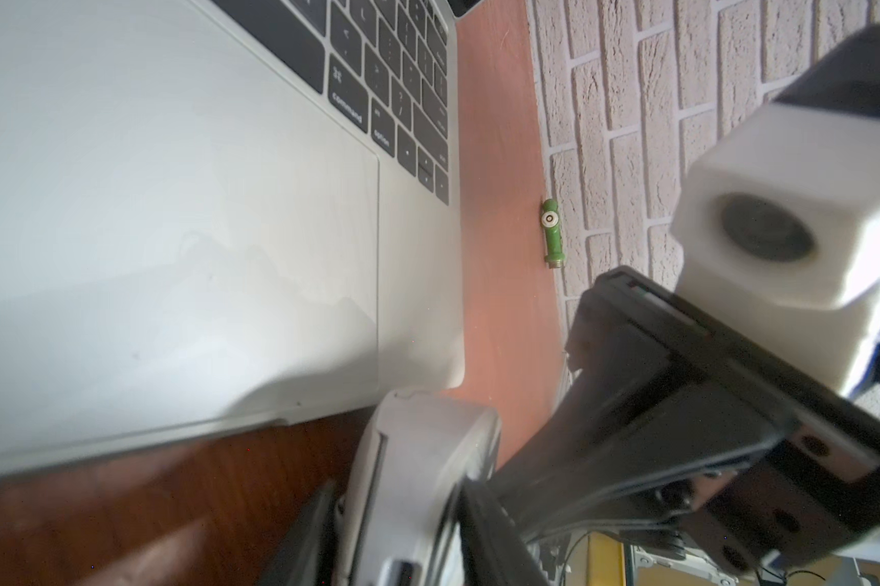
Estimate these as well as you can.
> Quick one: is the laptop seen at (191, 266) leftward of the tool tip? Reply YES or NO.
YES
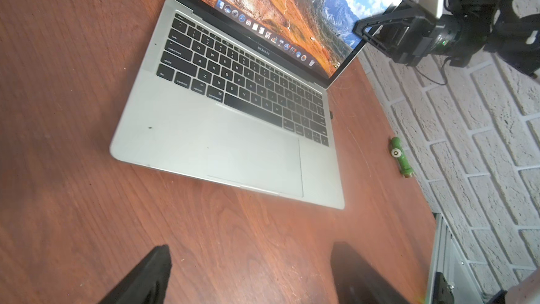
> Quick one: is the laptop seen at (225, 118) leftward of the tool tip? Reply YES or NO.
YES
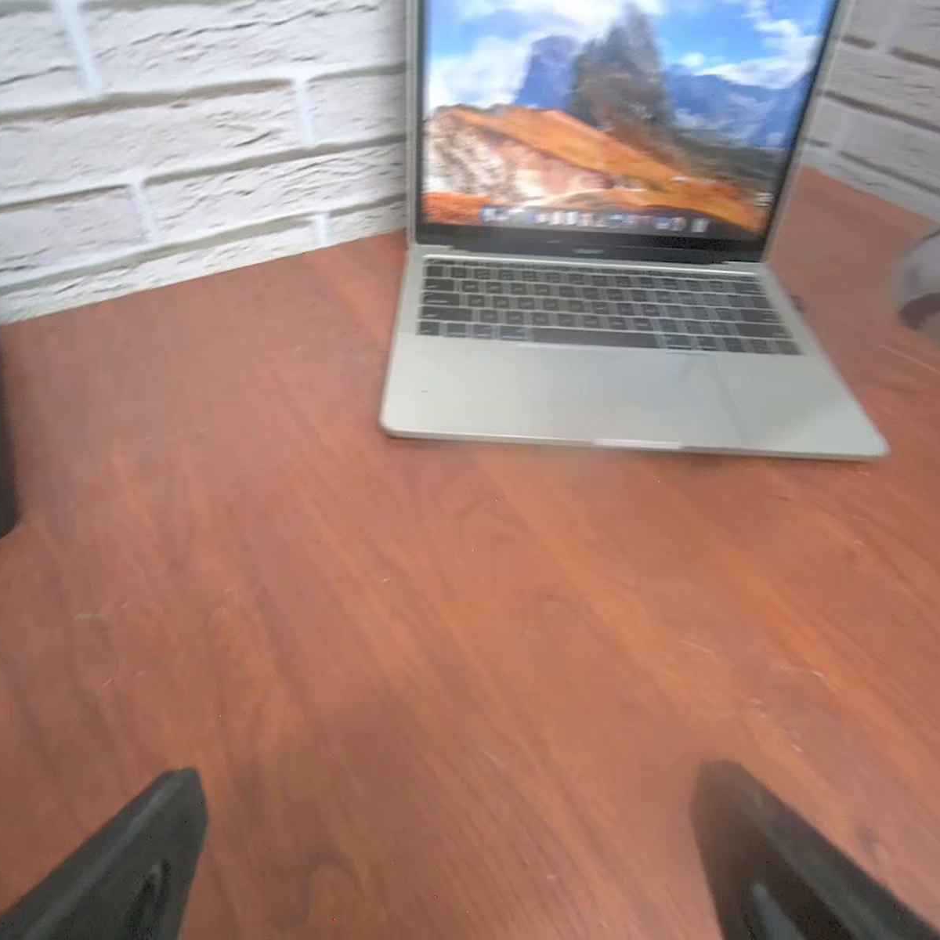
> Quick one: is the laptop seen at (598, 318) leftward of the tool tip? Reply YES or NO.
NO
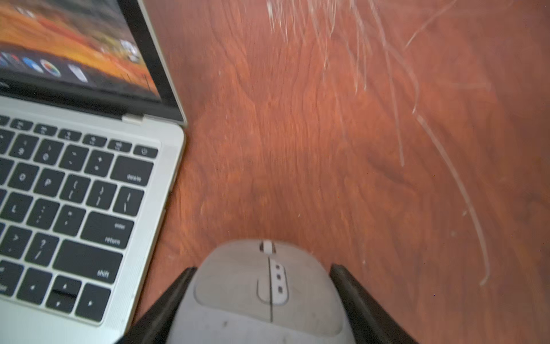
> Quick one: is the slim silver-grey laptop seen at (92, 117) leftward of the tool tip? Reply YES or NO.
YES
